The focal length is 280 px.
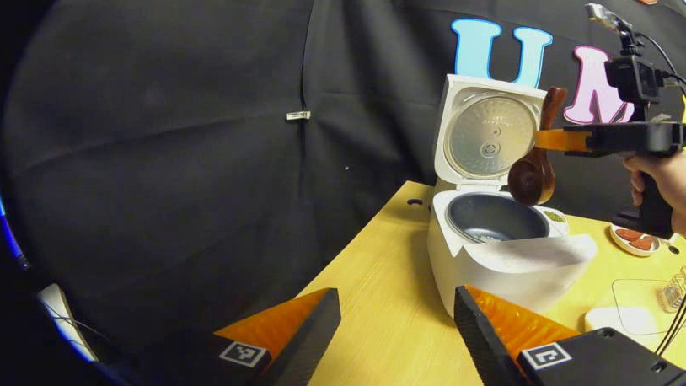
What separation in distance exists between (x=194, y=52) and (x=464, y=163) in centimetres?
72.3

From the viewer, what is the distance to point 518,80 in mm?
624

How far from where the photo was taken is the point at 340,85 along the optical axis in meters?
0.88

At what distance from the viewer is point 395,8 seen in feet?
2.24

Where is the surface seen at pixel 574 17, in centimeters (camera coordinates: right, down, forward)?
(67.6, -61.3, 41.1)

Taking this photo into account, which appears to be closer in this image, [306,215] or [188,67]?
[188,67]

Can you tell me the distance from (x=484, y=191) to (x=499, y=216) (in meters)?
0.07

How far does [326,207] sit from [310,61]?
2.107 feet

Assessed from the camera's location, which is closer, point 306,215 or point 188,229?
point 188,229

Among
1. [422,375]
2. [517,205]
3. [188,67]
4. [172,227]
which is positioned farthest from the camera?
[172,227]

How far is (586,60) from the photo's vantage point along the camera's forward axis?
1.523 ft

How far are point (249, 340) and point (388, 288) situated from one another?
1.406 feet

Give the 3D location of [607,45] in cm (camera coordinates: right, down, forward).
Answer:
(78.9, -51.6, 39.1)

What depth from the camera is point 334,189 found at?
1.07m

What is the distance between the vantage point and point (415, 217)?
28.41 inches

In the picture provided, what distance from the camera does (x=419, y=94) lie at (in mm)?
797

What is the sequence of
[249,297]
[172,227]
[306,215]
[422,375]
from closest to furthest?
[422,375], [172,227], [249,297], [306,215]

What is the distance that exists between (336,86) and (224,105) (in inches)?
16.01

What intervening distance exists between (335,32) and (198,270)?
100.2cm

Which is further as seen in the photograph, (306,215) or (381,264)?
(306,215)

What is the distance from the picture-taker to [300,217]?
111.0 centimetres

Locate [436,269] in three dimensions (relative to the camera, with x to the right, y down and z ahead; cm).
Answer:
(15.6, 15.3, 42.7)

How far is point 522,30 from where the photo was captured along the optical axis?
537 millimetres
